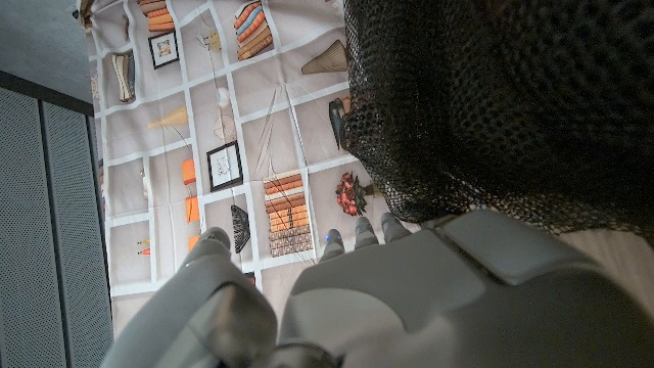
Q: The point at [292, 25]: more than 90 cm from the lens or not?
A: no
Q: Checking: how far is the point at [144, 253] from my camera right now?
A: Around 62.9 cm.
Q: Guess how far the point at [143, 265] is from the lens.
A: 62.5 cm or so.
